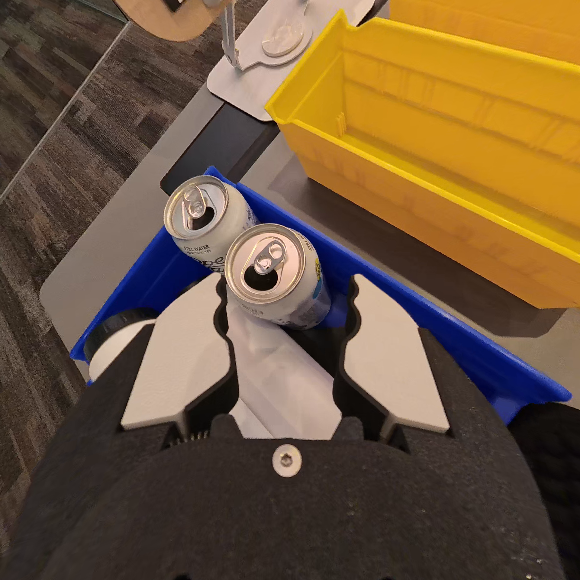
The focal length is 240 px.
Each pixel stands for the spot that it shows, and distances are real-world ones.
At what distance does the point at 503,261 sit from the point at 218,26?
2.169m

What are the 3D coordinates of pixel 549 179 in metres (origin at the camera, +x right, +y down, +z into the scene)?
(0.212, -0.090, 0.199)

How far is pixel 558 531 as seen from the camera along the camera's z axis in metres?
0.169

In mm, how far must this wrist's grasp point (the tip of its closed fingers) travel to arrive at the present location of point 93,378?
159

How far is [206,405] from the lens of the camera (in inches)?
2.57

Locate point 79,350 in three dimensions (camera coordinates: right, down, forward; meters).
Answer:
(-0.188, 0.054, 0.217)

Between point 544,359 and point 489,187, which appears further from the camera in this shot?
point 489,187

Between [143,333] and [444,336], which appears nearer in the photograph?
[143,333]

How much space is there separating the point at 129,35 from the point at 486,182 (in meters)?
2.713

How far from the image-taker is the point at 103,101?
172.7cm

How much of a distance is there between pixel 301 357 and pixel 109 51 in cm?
281.9

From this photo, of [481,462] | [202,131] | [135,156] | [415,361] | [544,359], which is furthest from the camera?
[135,156]

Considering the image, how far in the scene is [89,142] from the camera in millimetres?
1684

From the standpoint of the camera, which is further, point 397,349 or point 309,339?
point 309,339

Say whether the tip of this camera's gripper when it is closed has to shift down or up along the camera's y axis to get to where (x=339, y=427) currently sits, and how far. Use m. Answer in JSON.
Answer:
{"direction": "down", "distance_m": 0.041}

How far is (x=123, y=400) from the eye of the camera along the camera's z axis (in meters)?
0.063

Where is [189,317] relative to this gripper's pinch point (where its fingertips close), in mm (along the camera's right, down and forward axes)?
(-37, 19, -52)

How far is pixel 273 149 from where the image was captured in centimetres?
32.6

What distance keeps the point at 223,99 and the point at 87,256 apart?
12.71 inches

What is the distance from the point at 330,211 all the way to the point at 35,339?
2.025m

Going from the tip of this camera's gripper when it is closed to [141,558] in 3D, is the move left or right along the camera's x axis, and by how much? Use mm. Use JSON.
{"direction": "left", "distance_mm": 22}

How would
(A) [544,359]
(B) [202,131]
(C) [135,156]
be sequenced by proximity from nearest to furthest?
1. (A) [544,359]
2. (B) [202,131]
3. (C) [135,156]

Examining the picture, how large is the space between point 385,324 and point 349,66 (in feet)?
0.894

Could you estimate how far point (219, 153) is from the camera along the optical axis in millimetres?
351

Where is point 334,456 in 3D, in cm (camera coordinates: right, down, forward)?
(0.9, 3.4, 5.0)

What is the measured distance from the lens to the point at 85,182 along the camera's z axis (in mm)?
1615

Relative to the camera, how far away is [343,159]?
20.0cm
